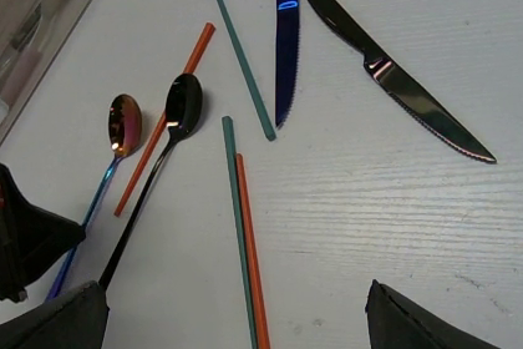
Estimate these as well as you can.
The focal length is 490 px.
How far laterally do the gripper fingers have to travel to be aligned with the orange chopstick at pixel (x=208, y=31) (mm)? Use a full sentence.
The left/right displacement of the orange chopstick at pixel (x=208, y=31) relative to the tool tip is 38 mm to the left.
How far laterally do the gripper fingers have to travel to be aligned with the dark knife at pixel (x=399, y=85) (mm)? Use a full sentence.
The left/right displacement of the dark knife at pixel (x=399, y=85) relative to the tool tip is 105 mm to the right.
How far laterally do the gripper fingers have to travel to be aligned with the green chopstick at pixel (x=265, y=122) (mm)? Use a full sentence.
The left/right displacement of the green chopstick at pixel (x=265, y=122) relative to the tool tip is 12 mm to the right.
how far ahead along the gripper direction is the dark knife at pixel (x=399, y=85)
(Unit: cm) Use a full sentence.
The forward offset of the dark knife at pixel (x=399, y=85) from the gripper's fingertips along the approach axis is 21.9 cm.
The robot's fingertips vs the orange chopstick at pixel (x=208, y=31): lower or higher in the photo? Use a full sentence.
In the photo, the robot's fingertips appear lower than the orange chopstick at pixel (x=208, y=31).
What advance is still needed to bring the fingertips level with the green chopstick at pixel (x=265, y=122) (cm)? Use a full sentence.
For the fingertips to be even with the green chopstick at pixel (x=265, y=122), the arm must advance 23.0 cm.
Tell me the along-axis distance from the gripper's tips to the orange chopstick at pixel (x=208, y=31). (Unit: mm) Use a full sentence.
The gripper's remaining advance to be level with the orange chopstick at pixel (x=208, y=31) is 323 mm.
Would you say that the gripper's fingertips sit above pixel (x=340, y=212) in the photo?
No.
